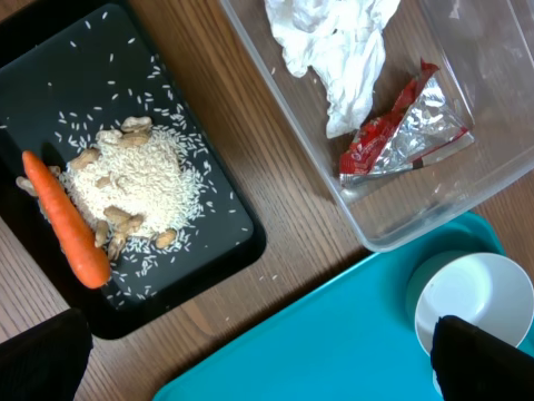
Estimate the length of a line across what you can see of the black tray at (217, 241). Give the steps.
True size ≈ 27.6 cm
Opposite edges: (2, 21), (176, 306)
Apparent size = √((176 - 2)² + (306 - 21)²) = 334 px
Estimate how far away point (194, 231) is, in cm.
35.3
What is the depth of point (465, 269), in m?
0.374
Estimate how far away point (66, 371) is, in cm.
8.5
